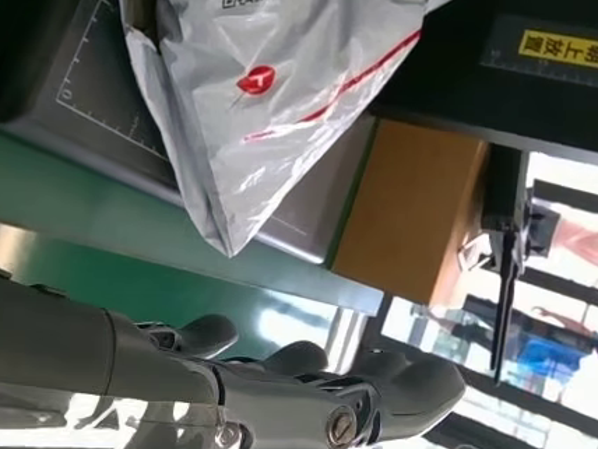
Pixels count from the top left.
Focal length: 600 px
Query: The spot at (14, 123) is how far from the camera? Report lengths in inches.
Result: about 10 inches
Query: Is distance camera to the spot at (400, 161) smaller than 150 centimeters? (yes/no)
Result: yes
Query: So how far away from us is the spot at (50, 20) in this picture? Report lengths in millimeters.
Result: about 251 millimeters
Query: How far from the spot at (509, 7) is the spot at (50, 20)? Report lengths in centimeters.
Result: about 39 centimeters
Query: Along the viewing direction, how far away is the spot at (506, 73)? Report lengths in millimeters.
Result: about 490 millimeters
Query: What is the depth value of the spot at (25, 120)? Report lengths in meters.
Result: about 0.25 meters
